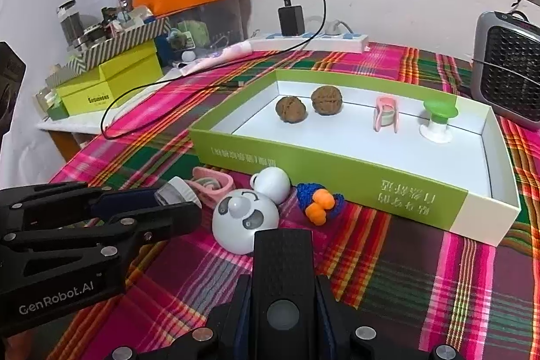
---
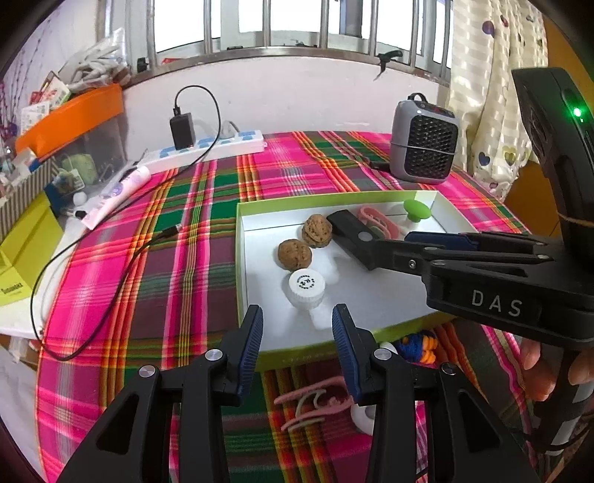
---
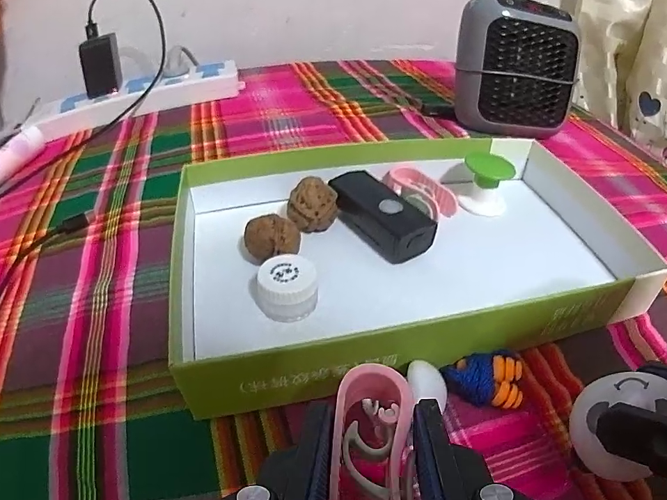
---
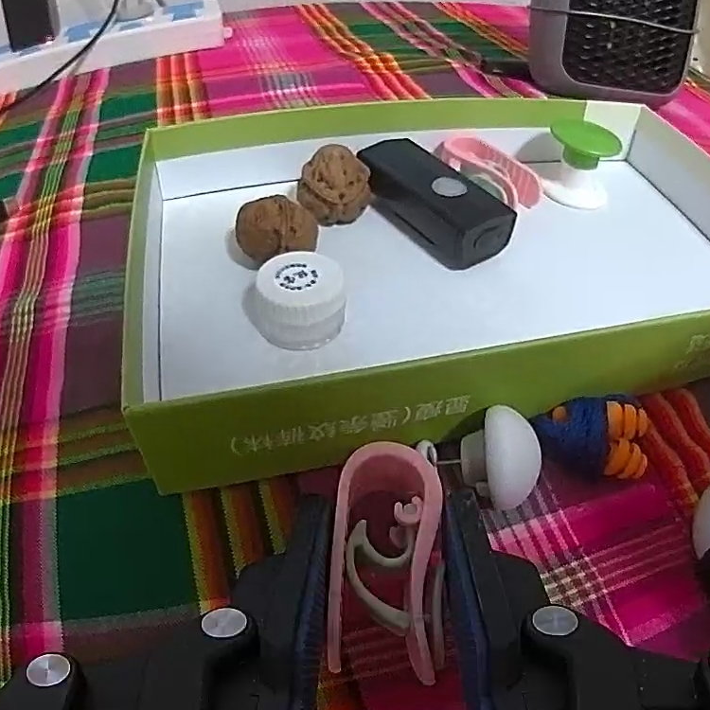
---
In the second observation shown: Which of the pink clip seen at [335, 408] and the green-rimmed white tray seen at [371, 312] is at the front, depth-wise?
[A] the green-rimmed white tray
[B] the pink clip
B
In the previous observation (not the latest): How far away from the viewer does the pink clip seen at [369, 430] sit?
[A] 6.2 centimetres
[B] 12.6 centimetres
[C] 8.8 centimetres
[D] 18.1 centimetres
B
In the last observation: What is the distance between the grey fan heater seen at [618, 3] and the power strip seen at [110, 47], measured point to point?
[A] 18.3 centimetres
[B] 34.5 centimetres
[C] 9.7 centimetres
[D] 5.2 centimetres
B
